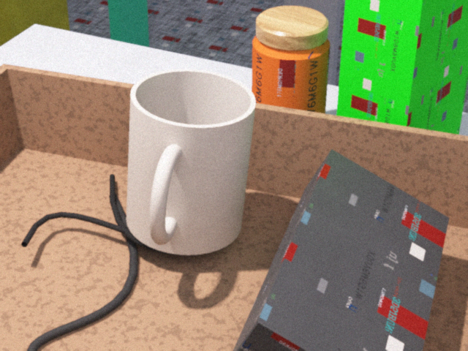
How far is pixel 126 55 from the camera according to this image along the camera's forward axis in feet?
2.979

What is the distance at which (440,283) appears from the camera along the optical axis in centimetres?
61.7

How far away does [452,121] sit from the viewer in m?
0.727

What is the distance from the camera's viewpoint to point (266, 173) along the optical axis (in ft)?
2.285

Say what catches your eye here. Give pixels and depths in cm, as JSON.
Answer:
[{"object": "mug", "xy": [190, 159], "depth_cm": 57.5}]

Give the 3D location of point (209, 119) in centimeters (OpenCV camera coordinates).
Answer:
(-1.7, -3.9, 64.7)

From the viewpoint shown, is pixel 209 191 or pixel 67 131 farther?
pixel 67 131

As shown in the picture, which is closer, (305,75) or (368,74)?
(368,74)

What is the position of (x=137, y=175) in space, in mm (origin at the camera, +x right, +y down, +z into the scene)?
(-62, 0, 600)

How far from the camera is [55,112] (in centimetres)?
72.7

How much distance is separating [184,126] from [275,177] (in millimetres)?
149

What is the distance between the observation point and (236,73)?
878 millimetres

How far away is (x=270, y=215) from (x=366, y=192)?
10.6 centimetres

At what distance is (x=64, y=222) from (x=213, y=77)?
15.4cm

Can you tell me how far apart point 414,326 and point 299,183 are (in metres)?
0.196

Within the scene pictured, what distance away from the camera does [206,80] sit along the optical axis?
0.632 metres

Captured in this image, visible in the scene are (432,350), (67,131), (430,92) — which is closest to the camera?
(432,350)

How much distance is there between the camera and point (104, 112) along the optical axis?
0.712 m
